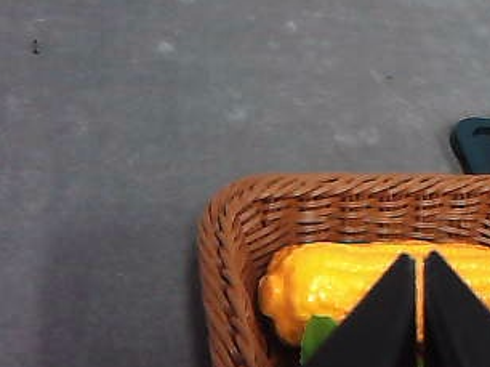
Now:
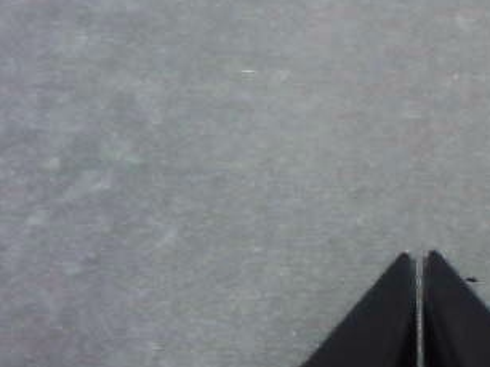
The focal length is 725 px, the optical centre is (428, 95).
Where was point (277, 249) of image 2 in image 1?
out of view
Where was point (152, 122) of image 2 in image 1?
out of view
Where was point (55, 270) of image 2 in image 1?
out of view
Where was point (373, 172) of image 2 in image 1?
out of view
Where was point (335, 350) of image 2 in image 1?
on the gripper
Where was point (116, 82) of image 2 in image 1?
out of view
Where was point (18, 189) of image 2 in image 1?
out of view
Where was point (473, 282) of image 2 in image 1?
out of view
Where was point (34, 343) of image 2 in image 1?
out of view
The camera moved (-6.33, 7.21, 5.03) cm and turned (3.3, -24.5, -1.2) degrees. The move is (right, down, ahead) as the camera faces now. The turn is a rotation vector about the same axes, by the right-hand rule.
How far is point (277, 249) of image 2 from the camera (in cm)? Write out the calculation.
Match in image 1: out of view, so can't triangulate
Depth ≈ 28.0 cm
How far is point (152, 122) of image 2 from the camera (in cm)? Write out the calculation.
Match in image 1: out of view, so can't triangulate
Depth ≈ 33.6 cm
